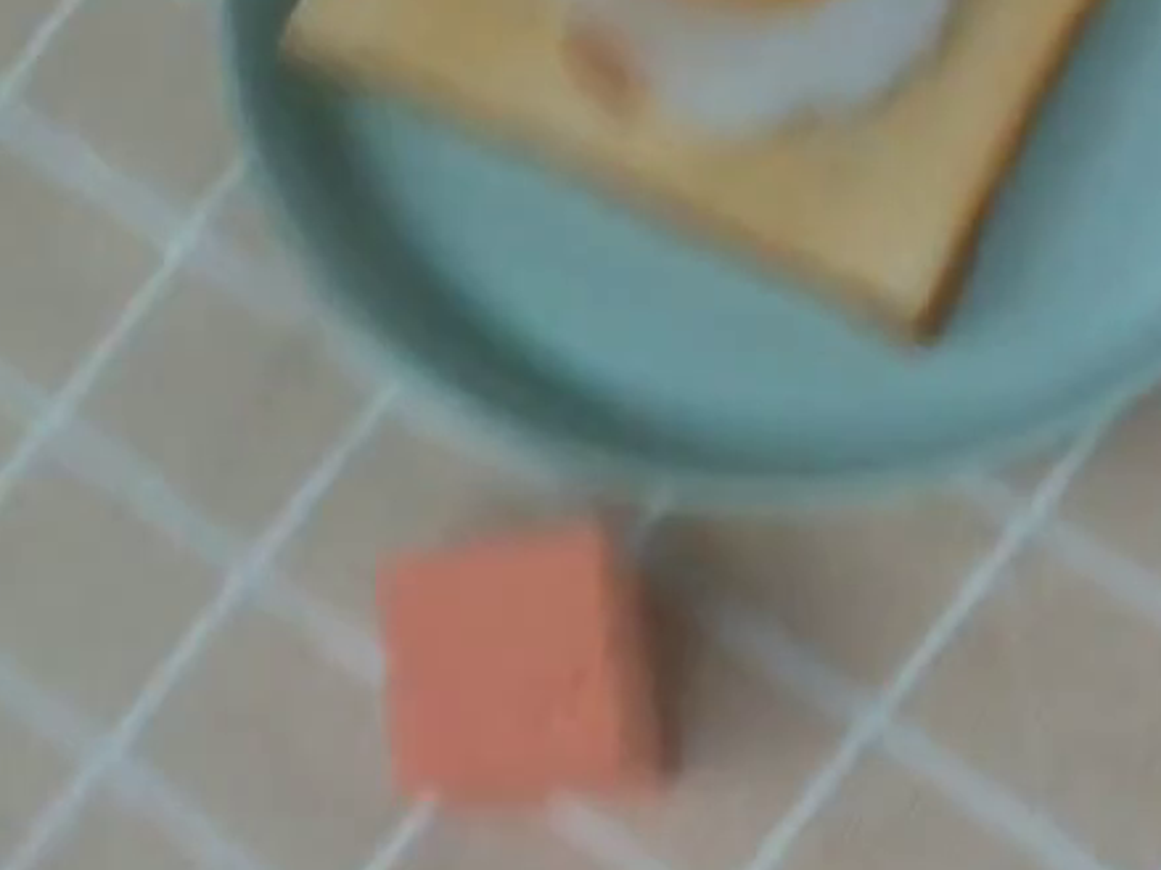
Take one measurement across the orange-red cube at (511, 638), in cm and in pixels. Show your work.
True span ~ 3.9 cm
Endpoints: (496, 540), (536, 799)
Span in the image = sqrt((536 - 496)**2 + (799 - 540)**2) = 262 px
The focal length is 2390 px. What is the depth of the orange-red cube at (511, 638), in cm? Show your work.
Depth = focal length * true span / span in the image = 2390 * 3.9 / 262 = 35.6 cm
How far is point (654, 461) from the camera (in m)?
0.38
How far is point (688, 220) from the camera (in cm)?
36.8
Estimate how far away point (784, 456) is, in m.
0.38
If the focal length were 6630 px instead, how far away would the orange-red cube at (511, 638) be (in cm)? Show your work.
Depth = focal length * true span / span in the image = 6630 * 3.9 / 262 = 98.7 cm
